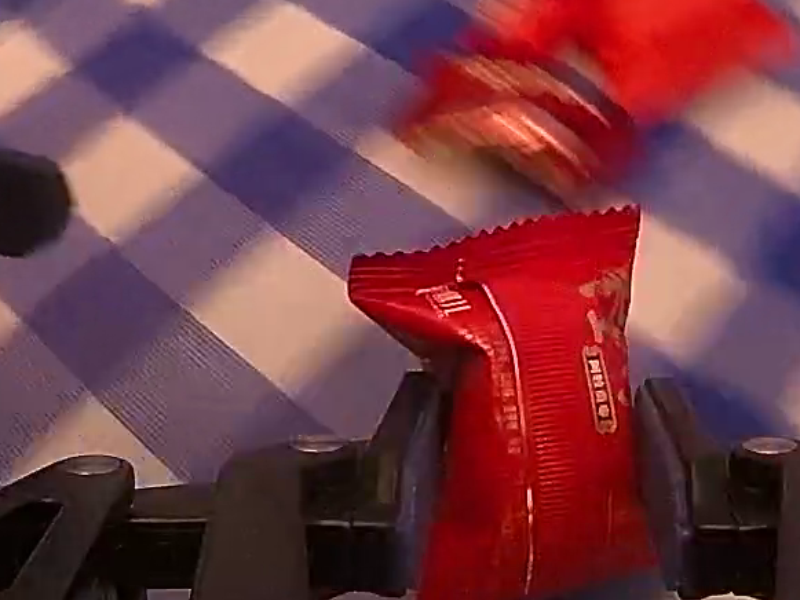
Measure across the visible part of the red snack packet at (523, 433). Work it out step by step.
True size: about 5.0 cm
Edges: (490, 231), (550, 597)
Size in pixels = sqrt((550 - 490)^2 + (597 - 231)^2) = 371 px
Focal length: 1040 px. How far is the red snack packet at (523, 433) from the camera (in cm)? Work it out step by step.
Depth = focal length * true size / size in pixels = 1040 * 5.0 / 371 = 14.0 cm
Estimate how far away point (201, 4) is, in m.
0.252
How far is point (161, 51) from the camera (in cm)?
24.1
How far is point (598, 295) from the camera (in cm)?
13.4
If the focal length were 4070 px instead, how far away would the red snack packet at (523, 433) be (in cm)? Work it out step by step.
Depth = focal length * true size / size in pixels = 4070 * 5.0 / 371 = 54.9 cm
